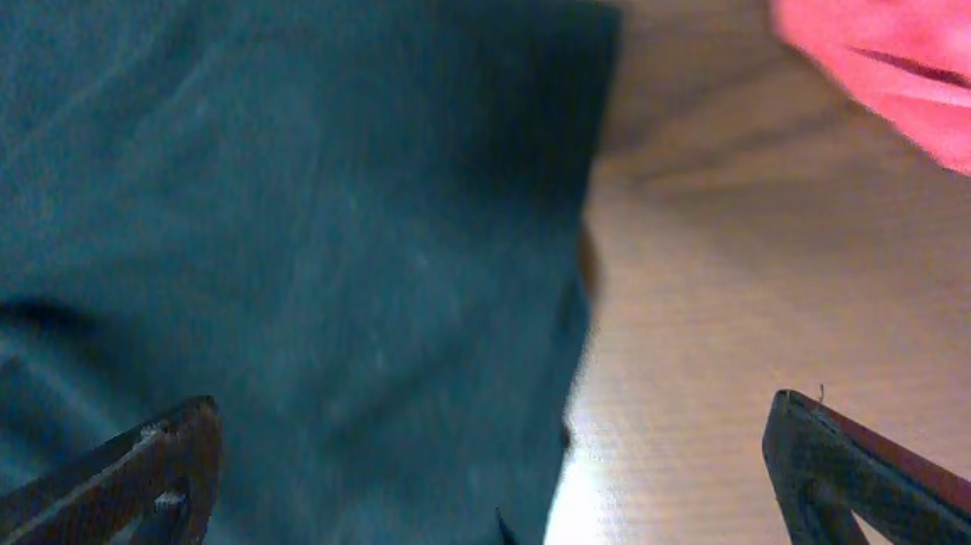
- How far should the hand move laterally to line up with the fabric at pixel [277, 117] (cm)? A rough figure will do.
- Left 8 cm.
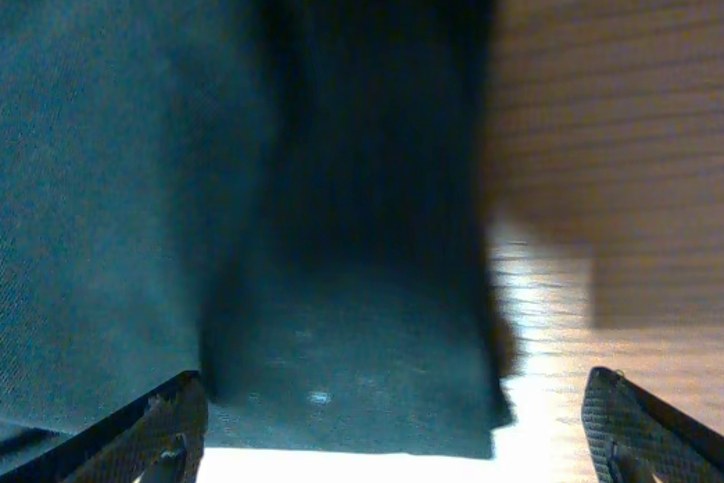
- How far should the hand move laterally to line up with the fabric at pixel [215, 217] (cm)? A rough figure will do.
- Left 4 cm.
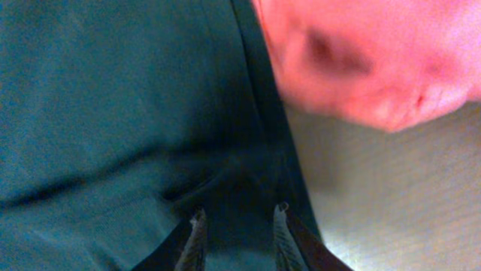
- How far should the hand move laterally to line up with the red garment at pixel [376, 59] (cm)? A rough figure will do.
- Right 5 cm.
